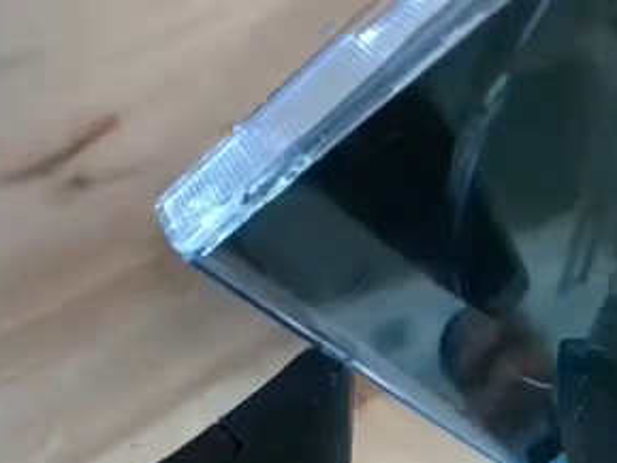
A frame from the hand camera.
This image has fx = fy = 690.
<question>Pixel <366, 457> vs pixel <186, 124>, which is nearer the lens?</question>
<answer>pixel <186, 124></answer>
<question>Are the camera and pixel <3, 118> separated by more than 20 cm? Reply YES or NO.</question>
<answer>NO</answer>
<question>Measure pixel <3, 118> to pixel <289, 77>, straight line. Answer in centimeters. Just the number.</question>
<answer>3.6</answer>
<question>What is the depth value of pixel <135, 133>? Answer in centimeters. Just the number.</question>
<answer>9.4</answer>
